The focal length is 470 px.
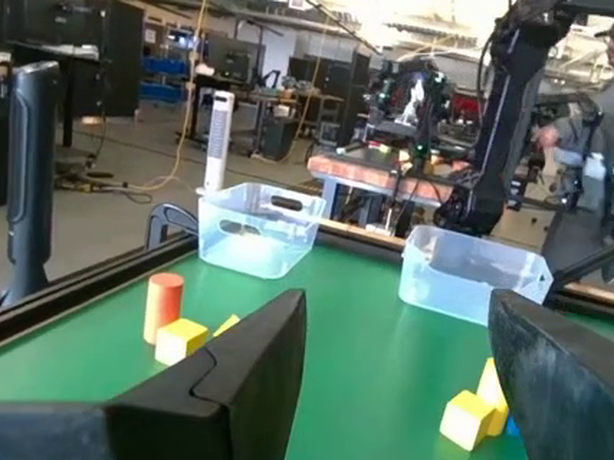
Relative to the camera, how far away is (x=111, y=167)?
4.212 m

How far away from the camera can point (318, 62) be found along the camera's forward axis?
15.435 ft

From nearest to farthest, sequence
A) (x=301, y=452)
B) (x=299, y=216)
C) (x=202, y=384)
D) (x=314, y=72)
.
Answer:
1. (x=202, y=384)
2. (x=301, y=452)
3. (x=299, y=216)
4. (x=314, y=72)

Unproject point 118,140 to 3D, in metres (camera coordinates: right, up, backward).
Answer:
(-1.929, 0.930, -5.066)

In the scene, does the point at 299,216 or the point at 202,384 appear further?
the point at 299,216

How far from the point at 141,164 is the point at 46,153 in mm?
2682

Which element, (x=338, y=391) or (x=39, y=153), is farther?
(x=39, y=153)

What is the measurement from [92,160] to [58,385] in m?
4.296

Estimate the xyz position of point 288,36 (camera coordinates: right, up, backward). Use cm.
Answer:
(-17.7, 194.5, -473.5)

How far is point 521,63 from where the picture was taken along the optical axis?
0.625 m

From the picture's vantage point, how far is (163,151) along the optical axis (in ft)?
16.114

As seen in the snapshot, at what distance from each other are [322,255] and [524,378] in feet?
2.205

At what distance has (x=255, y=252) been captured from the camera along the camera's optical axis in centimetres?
62.9

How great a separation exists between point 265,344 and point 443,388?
0.413 metres

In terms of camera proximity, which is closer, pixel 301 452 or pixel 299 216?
pixel 301 452

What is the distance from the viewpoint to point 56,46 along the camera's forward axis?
3.776 meters

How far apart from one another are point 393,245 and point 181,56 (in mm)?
4804

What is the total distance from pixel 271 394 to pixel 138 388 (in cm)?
2.2

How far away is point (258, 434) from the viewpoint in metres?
0.072

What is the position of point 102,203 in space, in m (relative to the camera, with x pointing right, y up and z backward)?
(-1.482, 0.194, -3.599)

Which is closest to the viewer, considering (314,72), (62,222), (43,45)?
(62,222)

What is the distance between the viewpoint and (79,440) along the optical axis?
0.037m

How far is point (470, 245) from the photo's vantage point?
2.311 feet
